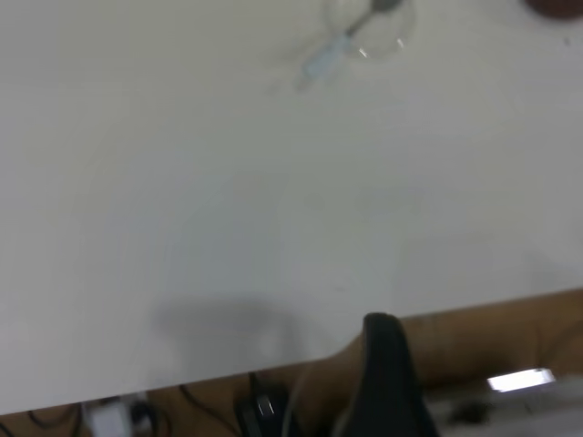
How far off is the blue spoon at (339, 46) from whoever took this picture?
21.2 inches
How far off is the spot at (373, 138) from whoever took this picture?
21.1 inches
How far off is the spot at (130, 67) from whoever took this picture?
20.5 inches
How far off is the spot at (348, 174) from whoever took this picture?
20.9 inches
